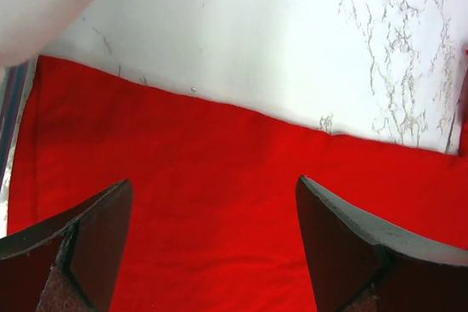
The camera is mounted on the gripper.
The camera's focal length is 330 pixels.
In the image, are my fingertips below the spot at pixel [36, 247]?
No
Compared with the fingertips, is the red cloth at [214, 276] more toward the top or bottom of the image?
Bottom
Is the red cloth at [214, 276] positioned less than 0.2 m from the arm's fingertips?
Yes
